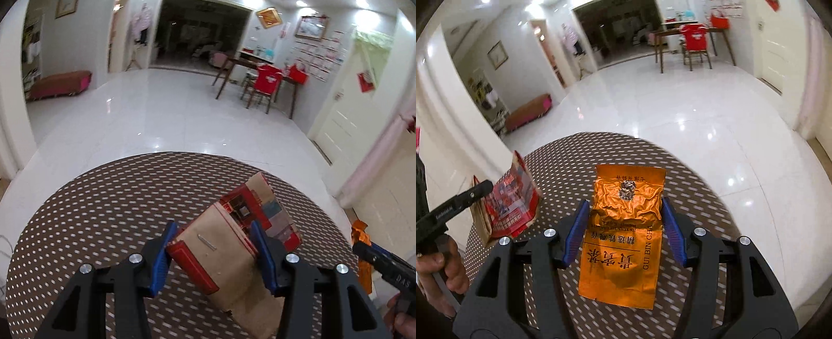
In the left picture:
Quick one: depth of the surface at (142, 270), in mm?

Approx. 70 mm

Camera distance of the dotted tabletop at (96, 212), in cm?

Approx. 19.0 cm

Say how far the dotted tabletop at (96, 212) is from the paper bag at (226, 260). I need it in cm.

Approx. 18.3 cm

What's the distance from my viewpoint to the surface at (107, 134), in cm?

Approx. 143.4 cm

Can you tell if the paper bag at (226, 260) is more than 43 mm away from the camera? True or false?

True

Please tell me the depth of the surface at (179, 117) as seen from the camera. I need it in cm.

Approx. 192.0 cm

